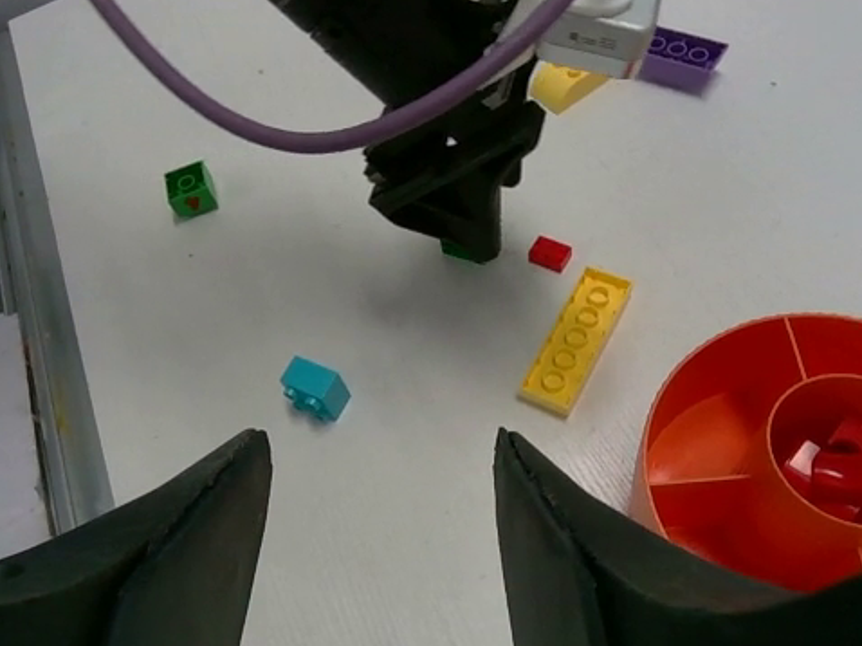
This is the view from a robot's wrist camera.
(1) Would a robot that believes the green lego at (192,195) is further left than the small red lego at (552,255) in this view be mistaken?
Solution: no
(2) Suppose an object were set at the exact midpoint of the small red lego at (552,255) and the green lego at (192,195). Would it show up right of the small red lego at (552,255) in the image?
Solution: no
